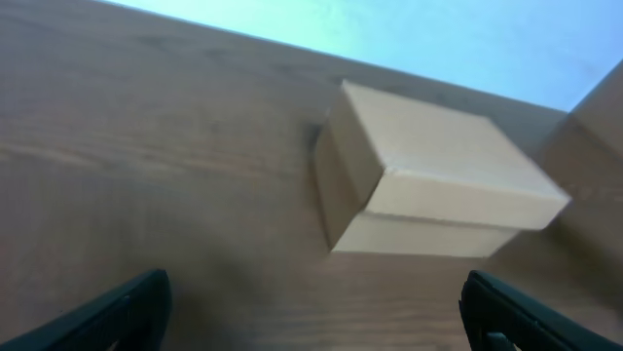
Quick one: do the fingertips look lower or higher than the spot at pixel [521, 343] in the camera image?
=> Higher
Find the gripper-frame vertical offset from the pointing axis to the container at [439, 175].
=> Down: 2.9 centimeters
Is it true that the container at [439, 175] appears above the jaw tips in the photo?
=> Yes
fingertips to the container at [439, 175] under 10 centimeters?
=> No
